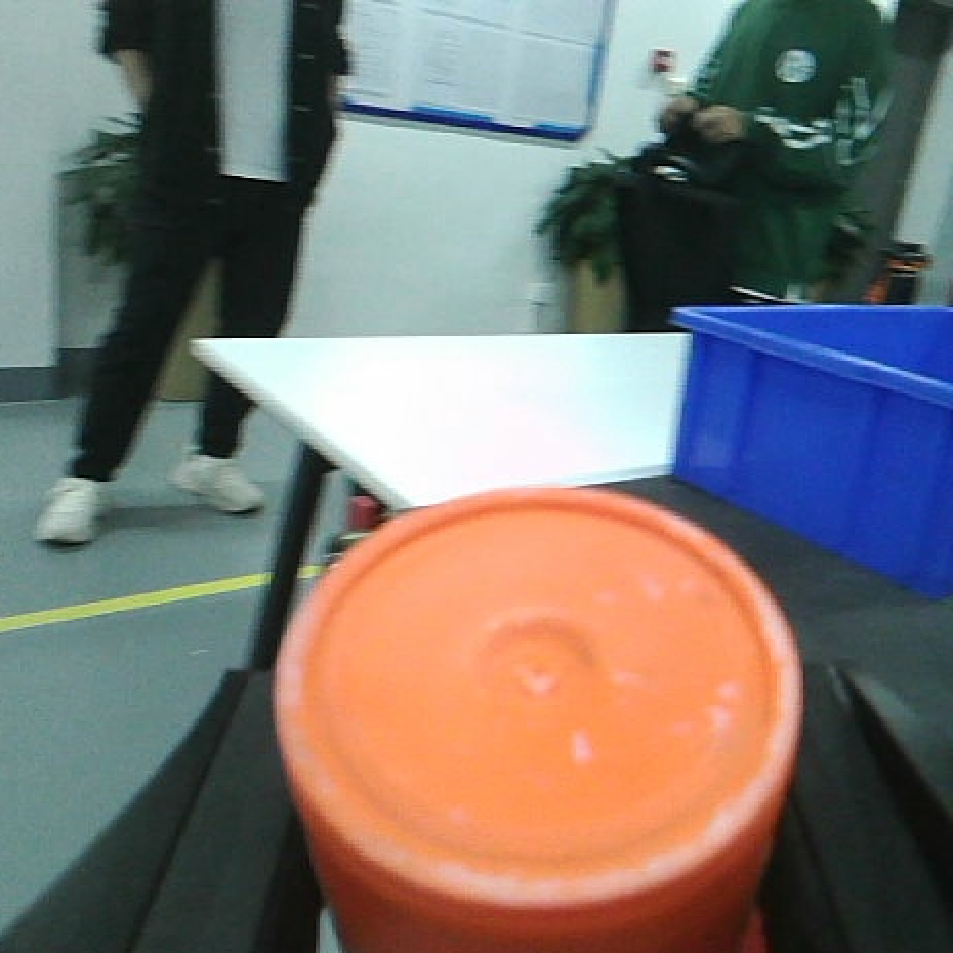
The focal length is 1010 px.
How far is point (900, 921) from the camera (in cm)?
7.7
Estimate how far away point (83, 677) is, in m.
2.003
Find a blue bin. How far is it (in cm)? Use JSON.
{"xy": [937, 429], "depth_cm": 82.7}
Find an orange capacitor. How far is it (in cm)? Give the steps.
Pixel: (540, 710)
Edge pixels: (275, 735), (798, 735)
Span in the image = 798 - 275 = 523 px
Real span ≈ 4.4 cm
Distance from the camera = focal length * real span / span in the image = 1010 * 4.4 / 523 = 8.5 cm
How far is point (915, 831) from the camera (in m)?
0.086
